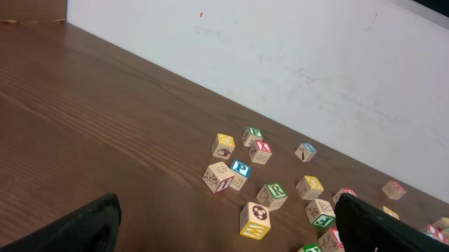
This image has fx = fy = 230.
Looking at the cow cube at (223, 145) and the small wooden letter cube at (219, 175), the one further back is the cow cube.
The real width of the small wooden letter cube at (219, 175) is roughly 3.9 cm.
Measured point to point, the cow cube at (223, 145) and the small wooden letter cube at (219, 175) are 7.7 cm apart.
